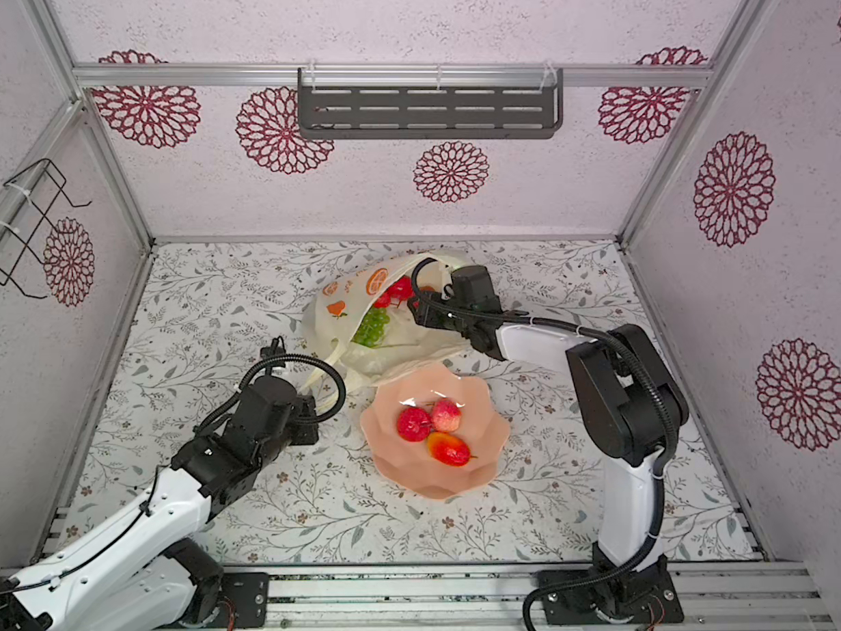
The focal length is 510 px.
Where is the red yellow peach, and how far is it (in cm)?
(447, 415), 88.5 cm
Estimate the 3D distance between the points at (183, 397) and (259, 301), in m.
0.26
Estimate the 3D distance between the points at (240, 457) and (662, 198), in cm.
106.3
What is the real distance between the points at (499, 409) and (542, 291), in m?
0.32
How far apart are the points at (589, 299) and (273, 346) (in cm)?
75.7
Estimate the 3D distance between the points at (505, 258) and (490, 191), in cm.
16.0
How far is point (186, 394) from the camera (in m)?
0.98
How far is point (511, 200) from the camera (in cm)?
121.1
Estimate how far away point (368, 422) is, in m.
0.90
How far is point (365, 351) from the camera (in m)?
0.99
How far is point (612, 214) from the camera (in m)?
1.25
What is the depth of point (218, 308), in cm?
110.6
